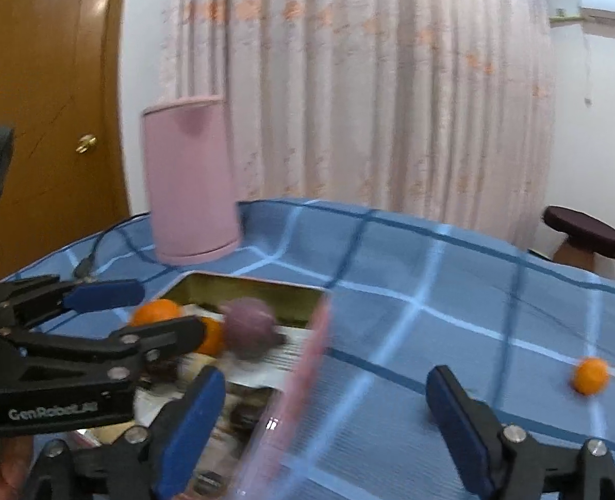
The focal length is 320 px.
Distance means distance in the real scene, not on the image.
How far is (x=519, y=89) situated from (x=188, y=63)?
192.0 centimetres

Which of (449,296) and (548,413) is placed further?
(449,296)

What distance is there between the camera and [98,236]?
0.466 metres

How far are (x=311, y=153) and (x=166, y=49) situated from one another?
66.5 centimetres

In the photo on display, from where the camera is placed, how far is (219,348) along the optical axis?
0.250 m

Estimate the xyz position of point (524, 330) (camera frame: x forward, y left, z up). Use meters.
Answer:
(0.263, -0.225, -0.077)

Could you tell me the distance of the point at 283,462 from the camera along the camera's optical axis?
16.4cm

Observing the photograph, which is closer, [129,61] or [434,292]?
[434,292]

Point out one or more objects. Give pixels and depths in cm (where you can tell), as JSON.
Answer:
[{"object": "small orange fruit", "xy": [591, 375]}, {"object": "tray", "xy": [312, 347], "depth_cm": 21.5}]

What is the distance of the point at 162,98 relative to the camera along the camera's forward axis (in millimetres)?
830

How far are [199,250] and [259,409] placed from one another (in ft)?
0.972

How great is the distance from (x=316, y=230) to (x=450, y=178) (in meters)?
1.335

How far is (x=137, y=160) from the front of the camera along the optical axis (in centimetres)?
99.2

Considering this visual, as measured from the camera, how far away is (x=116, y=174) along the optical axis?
0.961 metres

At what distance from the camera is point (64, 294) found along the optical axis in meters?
0.148

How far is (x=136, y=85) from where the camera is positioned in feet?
2.890

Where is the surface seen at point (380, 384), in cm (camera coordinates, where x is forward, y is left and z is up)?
(22.3, -5.6, -10.3)

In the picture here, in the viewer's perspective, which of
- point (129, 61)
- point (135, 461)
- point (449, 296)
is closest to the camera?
point (135, 461)
